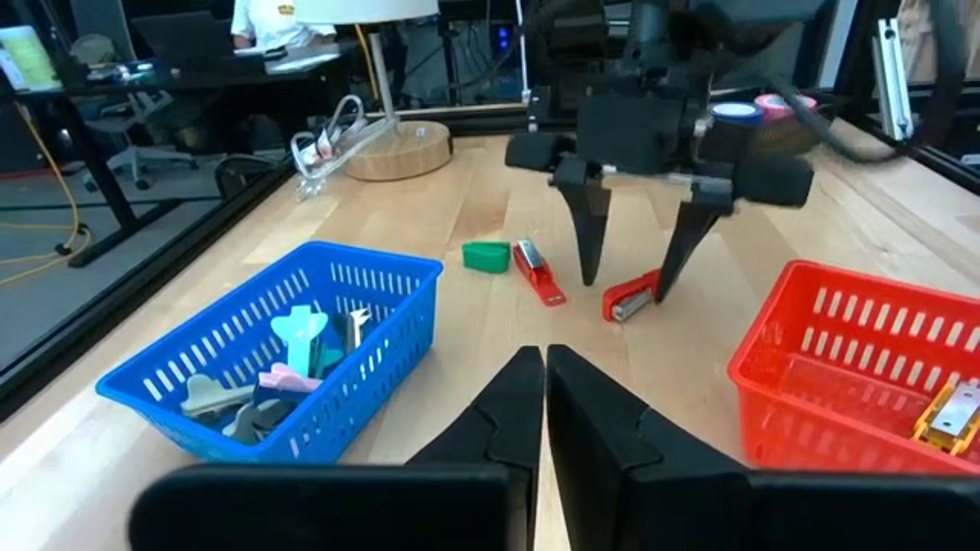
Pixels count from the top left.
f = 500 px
Range to the blue basket seen at <339, 277>?
Answer:
Maybe 349 mm.
What is the forward (approach-axis) distance from the jaw tips to the green block?
Answer:
Around 288 mm to go.
To center the gripper on the red basket seen at <859, 343>, go left or right?
Answer:
I'd say right.
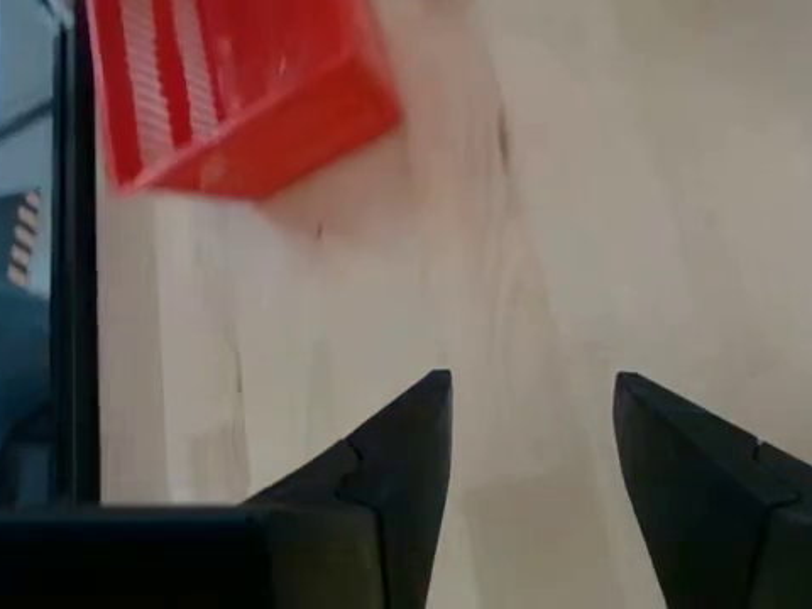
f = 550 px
Range to the red basket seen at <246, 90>?
Answer:
Maybe 266 mm.
To center the gripper on the red basket, go left or right?
Answer:
I'd say left.
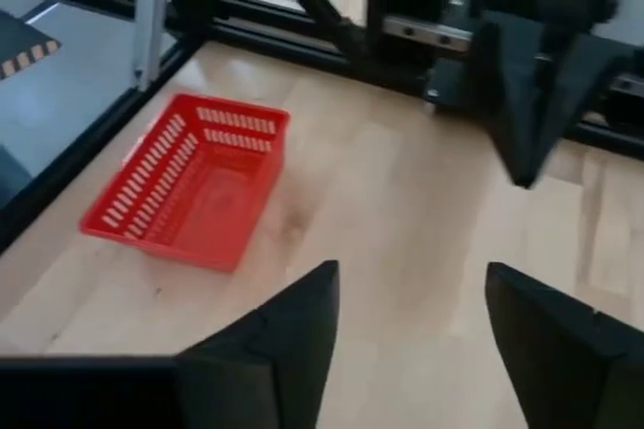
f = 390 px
Range to the red basket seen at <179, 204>?
Answer:
Maybe 358 mm.
To center the gripper on the red basket, go left or right?
Answer:
I'd say left.
